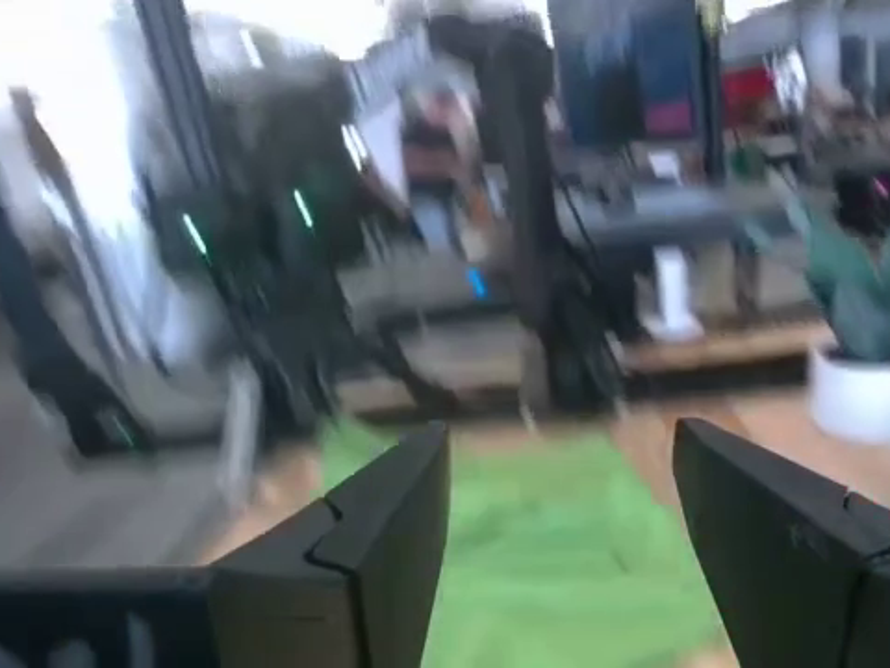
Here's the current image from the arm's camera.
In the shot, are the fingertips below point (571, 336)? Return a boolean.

True

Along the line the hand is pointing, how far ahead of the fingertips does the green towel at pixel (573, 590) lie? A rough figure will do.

0.22 metres

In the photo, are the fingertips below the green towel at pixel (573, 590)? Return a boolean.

False

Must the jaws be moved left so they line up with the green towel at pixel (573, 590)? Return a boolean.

False

